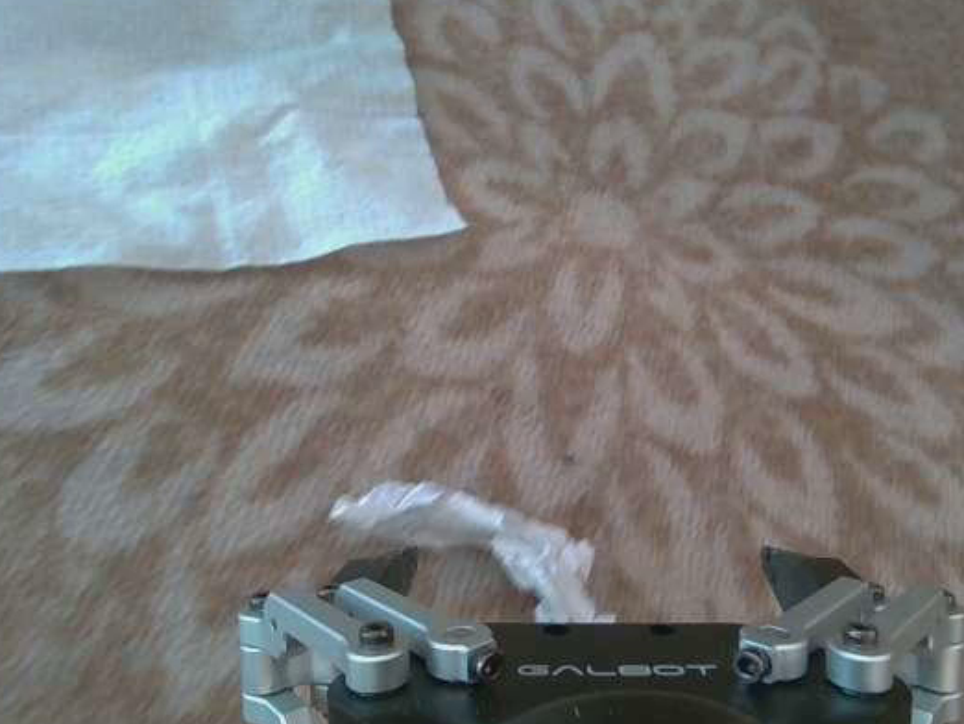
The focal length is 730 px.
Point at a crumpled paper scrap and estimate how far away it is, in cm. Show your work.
Position in the image: (469, 534)
Edge pixels: (370, 490), (588, 591)
Size in pixels = √((588 - 370)² + (591 - 490)²) = 240 px
Actual size ≈ 8.0 cm
Distance from the camera = focal length · actual size / size in pixels = 730 · 8.0 / 240 = 24.3 cm
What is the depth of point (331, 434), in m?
0.249
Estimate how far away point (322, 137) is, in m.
0.301
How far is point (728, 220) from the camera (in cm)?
34.2
